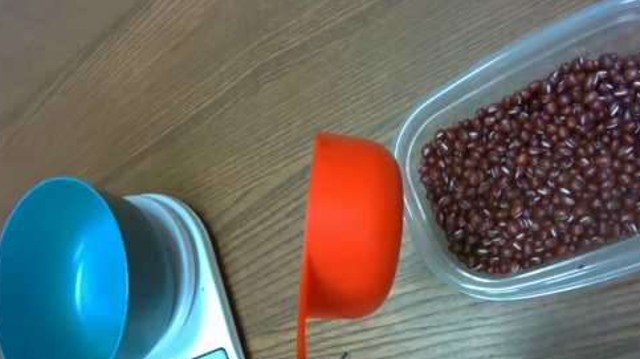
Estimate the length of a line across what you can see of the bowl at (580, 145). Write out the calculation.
Physical span ≈ 12.1 cm
Opposite edges: (542, 31), (623, 275)
Span in pixels = √((623 - 542)² + (275 - 31)²) = 257 px
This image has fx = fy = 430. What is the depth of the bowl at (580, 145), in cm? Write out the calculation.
Distance from the camera = focal length · physical span / span in pixels = 430 · 12.1 / 257 = 20.2 cm
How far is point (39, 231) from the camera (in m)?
0.362
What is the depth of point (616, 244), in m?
0.194
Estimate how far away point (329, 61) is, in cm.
34.4
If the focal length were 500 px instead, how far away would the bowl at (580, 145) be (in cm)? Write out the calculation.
Distance from the camera = focal length · physical span / span in pixels = 500 · 12.1 / 257 = 23.5 cm
